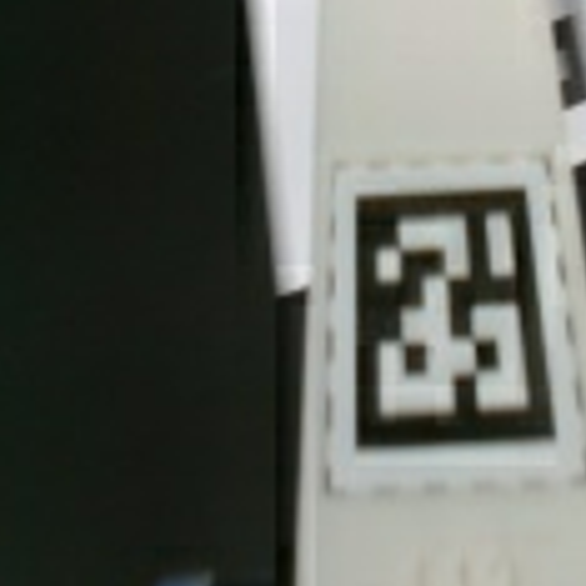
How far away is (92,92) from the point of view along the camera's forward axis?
24.8 centimetres

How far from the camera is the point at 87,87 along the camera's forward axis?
0.25 meters

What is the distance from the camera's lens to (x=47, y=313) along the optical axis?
233 millimetres

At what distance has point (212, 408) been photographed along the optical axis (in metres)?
0.22

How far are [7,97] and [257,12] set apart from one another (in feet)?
0.25

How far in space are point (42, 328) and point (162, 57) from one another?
5.6 cm

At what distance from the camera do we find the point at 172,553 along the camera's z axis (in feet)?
0.71

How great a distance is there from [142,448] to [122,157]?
0.05 meters

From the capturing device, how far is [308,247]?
230 millimetres

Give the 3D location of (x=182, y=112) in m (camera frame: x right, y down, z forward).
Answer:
(-0.033, -0.031, 0.243)

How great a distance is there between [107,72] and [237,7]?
40 millimetres

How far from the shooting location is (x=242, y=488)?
0.714ft

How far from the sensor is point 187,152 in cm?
24.0

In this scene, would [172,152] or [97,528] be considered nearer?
[97,528]

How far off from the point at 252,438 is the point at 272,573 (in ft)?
0.07

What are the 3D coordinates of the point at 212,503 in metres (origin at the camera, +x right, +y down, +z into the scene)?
(-0.021, 0.031, 0.217)

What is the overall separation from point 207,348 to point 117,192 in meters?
0.04

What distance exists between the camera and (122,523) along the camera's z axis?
0.22 meters

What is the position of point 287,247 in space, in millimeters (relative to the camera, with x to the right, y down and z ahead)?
(-1, -7, 231)
